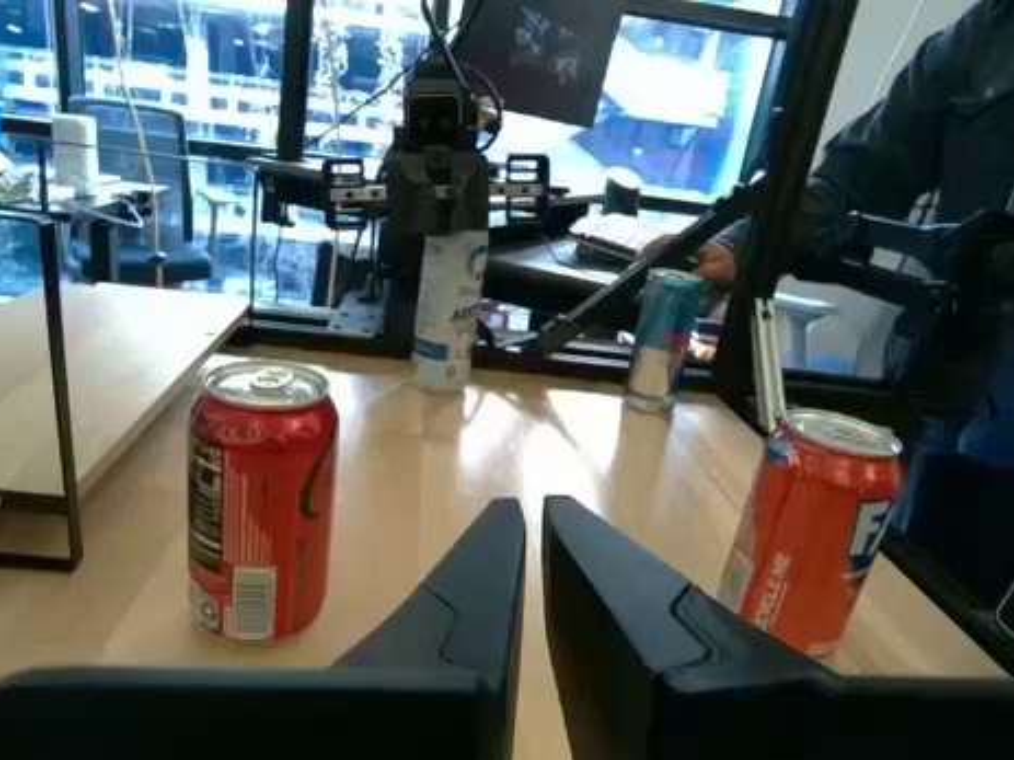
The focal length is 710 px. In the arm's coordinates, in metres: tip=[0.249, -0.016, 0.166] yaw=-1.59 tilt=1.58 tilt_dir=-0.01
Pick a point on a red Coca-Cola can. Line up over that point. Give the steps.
Red Coca-Cola can: pixel (261, 526)
Where the gripper would land: below the picture
Error right in the picture ≈ -0.080 m
Error up in the picture ≈ 0.169 m
Picture right, in the arm's axes = (cos(yaw), sin(yaw)) = (cos(-1.59), sin(-1.59)) = (-0.019, -1.000)
Picture up, in the arm's axes = (-sin(yaw), cos(yaw)) = (1.000, -0.019)
Move = error right * picture right + error up * picture up = -0.080 * (-0.019, -1.000) + 0.169 * (1.000, -0.019) = (0.171, 0.077) m
Target = tip + move = (0.249, -0.016) + (0.171, 0.077) = (0.420, 0.061) m
Length of the move = sqrt(0.171^2 + 0.077^2) = 0.188 m
Lined up before the move (within 0.02 m)? 0.188 >= 0.02, so no
